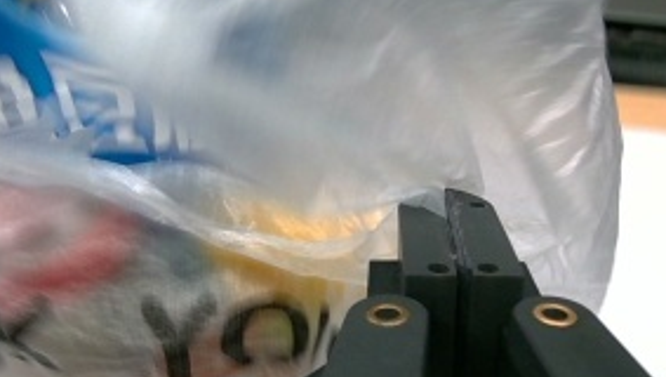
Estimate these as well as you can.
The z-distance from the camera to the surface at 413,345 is 0.065 metres.
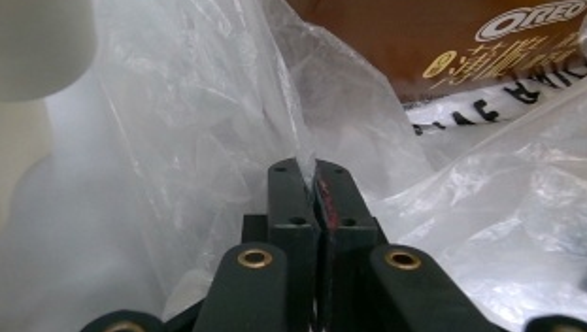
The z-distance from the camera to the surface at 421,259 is 0.066 metres.
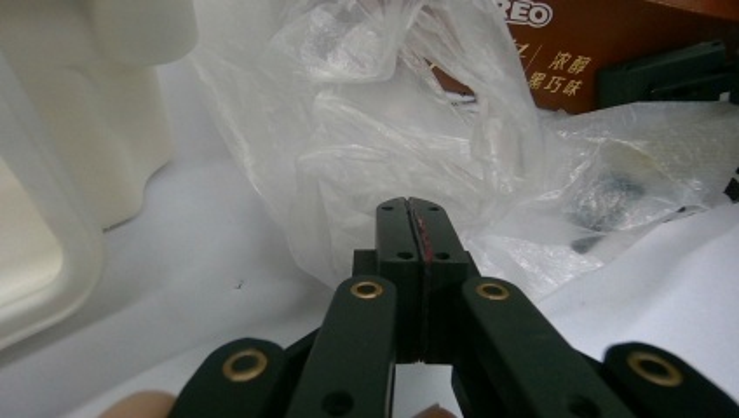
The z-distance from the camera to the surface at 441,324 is 0.079 metres.
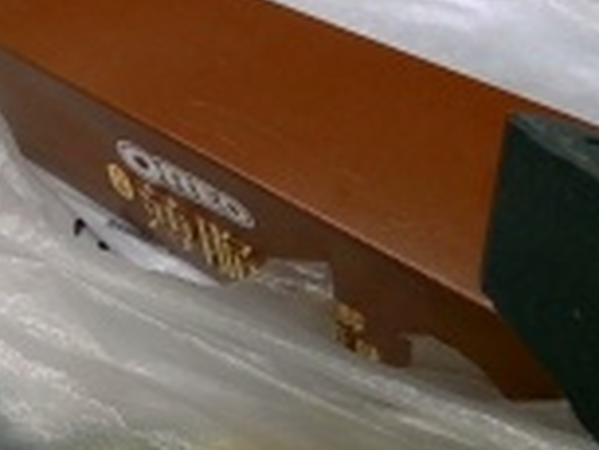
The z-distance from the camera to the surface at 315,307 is 0.175 metres.
